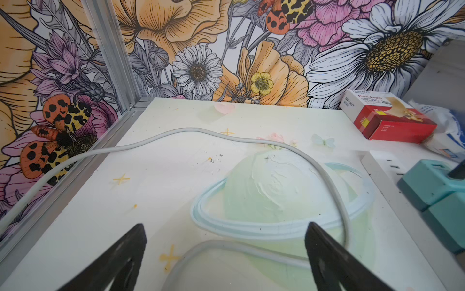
**Camera view: the white power strip left or right of the gripper? Tell me briefly.**
Right, I think.

**find the forward offset of the white power strip from the fingertips along the gripper's axis
Tell me briefly.**
Close to 14.6 cm.

